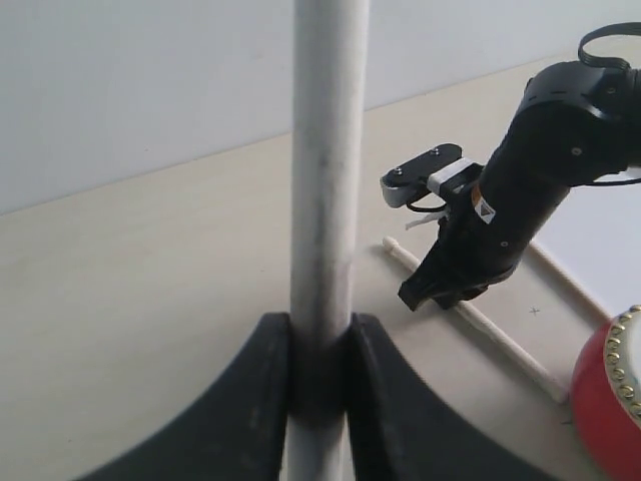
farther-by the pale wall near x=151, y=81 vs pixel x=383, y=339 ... 48.9 cm
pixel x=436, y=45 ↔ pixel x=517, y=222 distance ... 41.4 cm
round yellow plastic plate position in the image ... no round yellow plastic plate visible
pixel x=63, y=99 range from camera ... 57.0 cm
